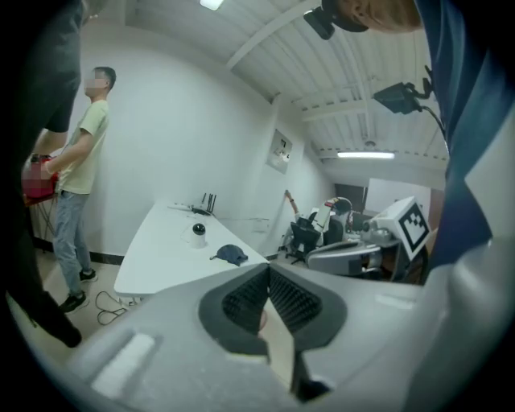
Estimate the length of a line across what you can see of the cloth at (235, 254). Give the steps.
Actual size: about 13.7 cm
Edges: (217, 250), (248, 258)
Apparent size = sqrt((248 - 217)^2 + (258 - 250)^2) = 32 px
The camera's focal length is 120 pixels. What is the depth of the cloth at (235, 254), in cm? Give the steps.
Depth = focal length * actual size / apparent size = 120 * 13.7 / 32 = 51.4 cm
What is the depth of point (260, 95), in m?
1.543
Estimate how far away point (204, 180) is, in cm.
132.9
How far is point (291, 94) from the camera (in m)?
1.547
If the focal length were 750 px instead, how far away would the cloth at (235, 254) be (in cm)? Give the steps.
Depth = focal length * actual size / apparent size = 750 * 13.7 / 32 = 321.1 cm
